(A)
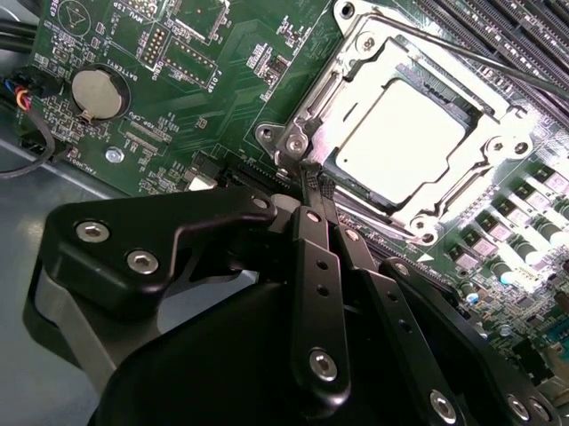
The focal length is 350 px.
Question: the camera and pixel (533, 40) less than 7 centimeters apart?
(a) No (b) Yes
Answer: (a)

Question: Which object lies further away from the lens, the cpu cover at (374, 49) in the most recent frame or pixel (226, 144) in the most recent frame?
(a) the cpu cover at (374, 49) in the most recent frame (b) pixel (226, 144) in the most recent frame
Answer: (b)

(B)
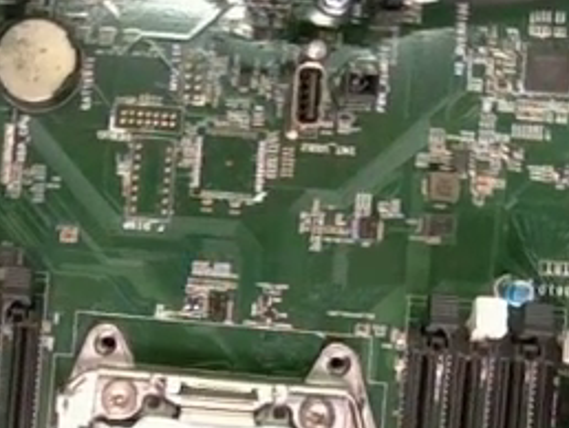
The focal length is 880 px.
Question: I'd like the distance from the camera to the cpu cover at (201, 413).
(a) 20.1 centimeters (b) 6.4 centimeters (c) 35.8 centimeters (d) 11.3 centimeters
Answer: (a)

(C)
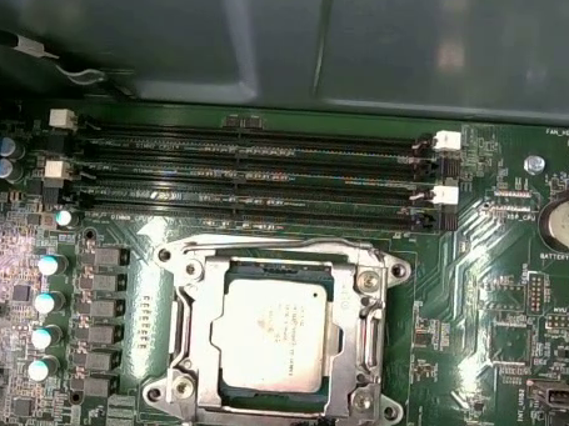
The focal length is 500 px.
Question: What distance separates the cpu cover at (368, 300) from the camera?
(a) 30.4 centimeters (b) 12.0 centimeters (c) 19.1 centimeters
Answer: (c)

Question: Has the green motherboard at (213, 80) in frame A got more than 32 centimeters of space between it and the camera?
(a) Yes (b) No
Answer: (b)

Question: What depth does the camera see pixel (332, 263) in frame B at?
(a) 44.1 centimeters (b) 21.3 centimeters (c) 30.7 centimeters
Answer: (b)

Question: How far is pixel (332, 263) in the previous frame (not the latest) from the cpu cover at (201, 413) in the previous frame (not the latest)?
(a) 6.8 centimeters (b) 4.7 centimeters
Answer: (b)

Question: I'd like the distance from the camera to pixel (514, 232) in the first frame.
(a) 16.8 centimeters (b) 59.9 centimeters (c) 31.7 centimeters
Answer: (a)

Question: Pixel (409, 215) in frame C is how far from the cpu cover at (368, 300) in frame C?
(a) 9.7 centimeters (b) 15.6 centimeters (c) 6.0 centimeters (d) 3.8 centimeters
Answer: (d)

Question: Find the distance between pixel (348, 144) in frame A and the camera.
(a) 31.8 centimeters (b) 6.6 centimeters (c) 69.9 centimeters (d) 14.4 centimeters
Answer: (d)

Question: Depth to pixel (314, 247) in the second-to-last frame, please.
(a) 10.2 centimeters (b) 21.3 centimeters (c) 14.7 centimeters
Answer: (b)

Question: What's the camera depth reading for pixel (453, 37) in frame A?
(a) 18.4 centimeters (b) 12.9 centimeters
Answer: (b)

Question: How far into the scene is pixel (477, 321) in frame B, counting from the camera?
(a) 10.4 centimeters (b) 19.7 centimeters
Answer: (b)

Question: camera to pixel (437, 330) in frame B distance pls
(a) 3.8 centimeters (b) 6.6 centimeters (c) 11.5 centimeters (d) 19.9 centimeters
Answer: (d)

